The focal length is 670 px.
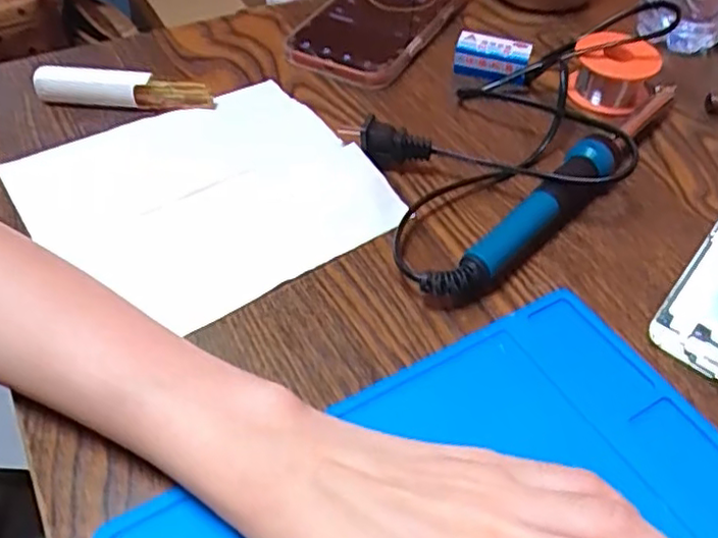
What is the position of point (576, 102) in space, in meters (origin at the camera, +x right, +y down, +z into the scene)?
(0.146, -0.112, 0.446)

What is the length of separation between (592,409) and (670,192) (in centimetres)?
15.8

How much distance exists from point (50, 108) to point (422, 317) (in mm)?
272

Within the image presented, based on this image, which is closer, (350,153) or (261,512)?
(261,512)

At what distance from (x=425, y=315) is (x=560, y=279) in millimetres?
73

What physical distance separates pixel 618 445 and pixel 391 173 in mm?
189

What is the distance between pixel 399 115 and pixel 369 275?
157 mm

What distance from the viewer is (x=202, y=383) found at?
0.242 meters

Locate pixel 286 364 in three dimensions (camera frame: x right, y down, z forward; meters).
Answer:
(-0.032, 0.042, 0.296)

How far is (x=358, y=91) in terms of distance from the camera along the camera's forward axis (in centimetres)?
45.2

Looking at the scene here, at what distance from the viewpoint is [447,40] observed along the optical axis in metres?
0.500

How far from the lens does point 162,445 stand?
235mm

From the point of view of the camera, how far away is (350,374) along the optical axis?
0.966ft

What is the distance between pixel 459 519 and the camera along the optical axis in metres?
0.194

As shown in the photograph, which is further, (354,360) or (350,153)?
(350,153)

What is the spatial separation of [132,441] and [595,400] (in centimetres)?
18.6

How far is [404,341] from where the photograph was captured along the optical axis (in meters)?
0.307

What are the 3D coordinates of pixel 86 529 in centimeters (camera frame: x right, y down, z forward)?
(-9.9, 9.5, 24.9)

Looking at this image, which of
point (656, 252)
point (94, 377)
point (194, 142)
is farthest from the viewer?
point (194, 142)

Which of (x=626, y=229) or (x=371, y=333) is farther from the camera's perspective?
(x=626, y=229)

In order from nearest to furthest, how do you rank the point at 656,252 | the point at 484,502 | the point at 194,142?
the point at 484,502 → the point at 656,252 → the point at 194,142

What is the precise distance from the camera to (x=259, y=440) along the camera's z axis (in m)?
0.228

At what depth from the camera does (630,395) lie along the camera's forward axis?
28.4 cm
